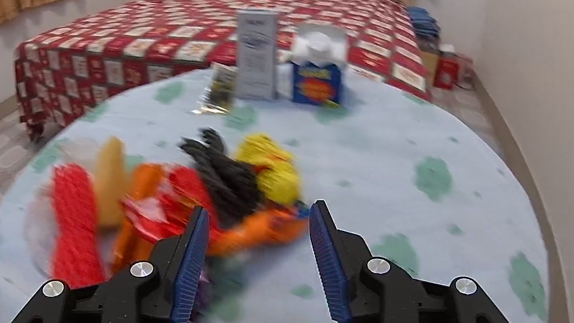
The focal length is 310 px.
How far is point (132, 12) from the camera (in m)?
1.287
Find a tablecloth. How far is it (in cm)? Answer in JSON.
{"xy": [433, 221], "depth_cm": 23.2}
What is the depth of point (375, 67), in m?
0.595
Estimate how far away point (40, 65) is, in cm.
102.8
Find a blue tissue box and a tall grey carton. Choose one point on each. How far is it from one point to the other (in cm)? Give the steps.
Blue tissue box: at (317, 81), depth ≈ 40.6 cm
Tall grey carton: at (258, 54), depth ≈ 40.9 cm
Difference in the image plane ≈ 8.8 cm
Depth difference = 40.9 − 40.6 = 0.3 cm
Straight-line distance = √(difference in the image plane² + depth difference²) = √(8.8² + 0.3²) = 8.8 cm
